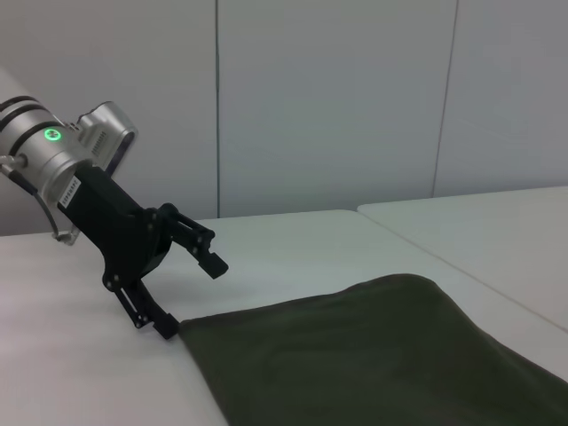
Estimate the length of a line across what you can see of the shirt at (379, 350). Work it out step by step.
Physical span: about 26.9 cm
Endpoints: (188, 350), (511, 350)
Span in the image = 511 - 188 = 323 px
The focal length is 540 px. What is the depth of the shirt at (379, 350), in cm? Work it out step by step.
Distance = focal length * physical span / span in the image = 540 * 26.9 / 323 = 45.0 cm
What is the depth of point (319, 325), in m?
0.472
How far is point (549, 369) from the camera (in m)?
0.432
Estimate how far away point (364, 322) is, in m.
0.477
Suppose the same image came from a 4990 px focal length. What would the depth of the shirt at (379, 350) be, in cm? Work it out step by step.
Distance = focal length * physical span / span in the image = 4990 * 26.9 / 323 = 415.6 cm
